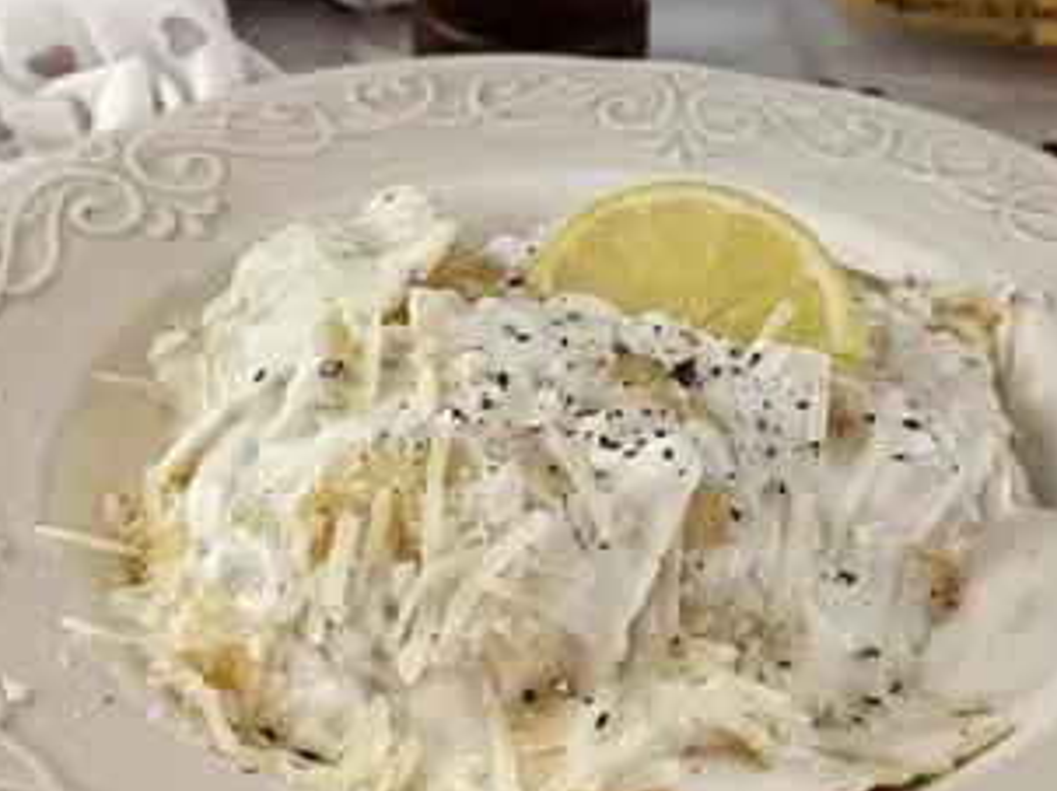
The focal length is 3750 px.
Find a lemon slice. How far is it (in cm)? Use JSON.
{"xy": [705, 267], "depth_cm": 68.6}
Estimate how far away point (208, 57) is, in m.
0.801
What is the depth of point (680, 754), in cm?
61.7
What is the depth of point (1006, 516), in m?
0.659
